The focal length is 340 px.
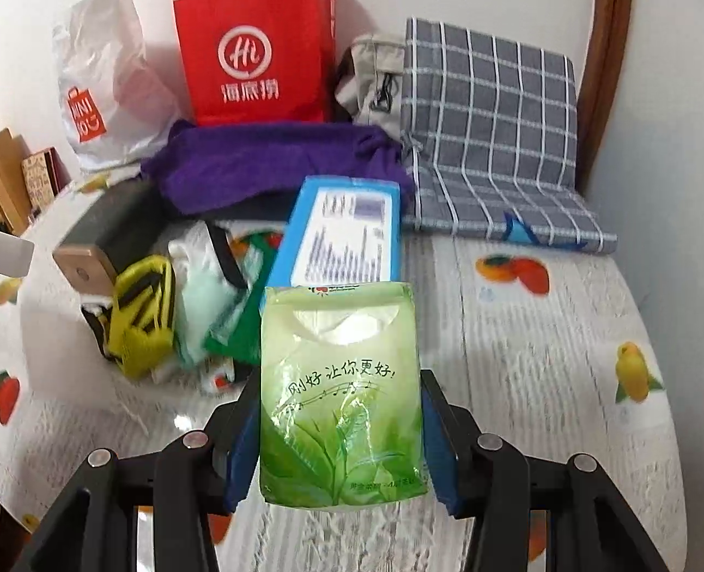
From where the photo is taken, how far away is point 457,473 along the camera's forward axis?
0.067m

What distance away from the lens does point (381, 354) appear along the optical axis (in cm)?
10.1

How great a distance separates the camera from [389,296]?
110 millimetres

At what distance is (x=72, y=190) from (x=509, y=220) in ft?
2.253

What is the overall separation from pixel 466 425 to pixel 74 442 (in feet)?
0.914

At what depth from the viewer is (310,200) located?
277mm

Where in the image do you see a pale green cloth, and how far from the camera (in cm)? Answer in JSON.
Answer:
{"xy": [205, 303], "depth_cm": 24.1}

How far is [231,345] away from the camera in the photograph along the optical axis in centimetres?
22.1

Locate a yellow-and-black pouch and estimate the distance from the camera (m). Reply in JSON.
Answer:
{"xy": [143, 313], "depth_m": 0.237}

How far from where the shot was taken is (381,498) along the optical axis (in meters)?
0.084

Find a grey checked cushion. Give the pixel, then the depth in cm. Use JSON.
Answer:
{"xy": [483, 133], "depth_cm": 38.8}

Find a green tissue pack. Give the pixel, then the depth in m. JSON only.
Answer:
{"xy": [341, 395], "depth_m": 0.094}

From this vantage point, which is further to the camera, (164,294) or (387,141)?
(387,141)

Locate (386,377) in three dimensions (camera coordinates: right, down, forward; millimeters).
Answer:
(10, 28, 98)

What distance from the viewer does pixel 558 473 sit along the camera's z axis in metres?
0.063

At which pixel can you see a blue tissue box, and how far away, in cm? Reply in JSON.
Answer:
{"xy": [341, 236], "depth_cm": 24.5}

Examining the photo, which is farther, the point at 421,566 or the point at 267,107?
the point at 267,107

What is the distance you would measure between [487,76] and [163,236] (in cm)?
45.3

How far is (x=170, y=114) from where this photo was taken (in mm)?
454

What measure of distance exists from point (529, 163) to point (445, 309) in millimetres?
286

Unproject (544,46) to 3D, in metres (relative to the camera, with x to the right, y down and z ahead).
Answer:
(0.352, -0.437, 0.417)

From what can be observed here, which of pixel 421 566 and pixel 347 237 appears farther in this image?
pixel 347 237
